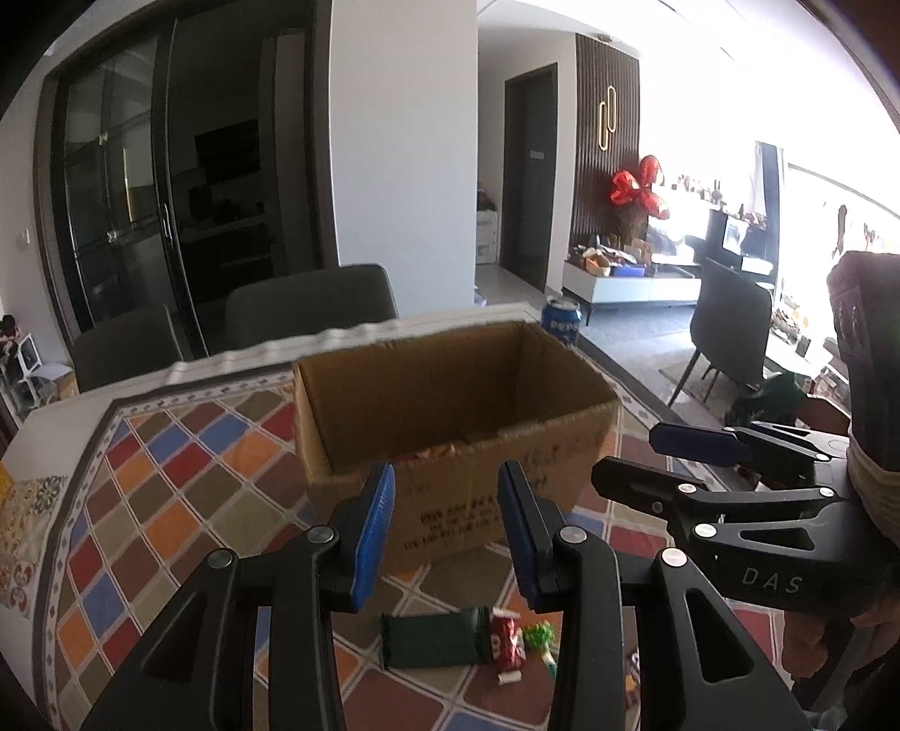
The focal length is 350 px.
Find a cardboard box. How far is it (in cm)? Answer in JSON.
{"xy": [451, 404], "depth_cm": 37.1}
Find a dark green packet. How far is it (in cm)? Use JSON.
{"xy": [429, 640], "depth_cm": 21.5}
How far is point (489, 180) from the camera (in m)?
3.312
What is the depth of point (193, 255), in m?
2.459
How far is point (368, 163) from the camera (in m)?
1.111
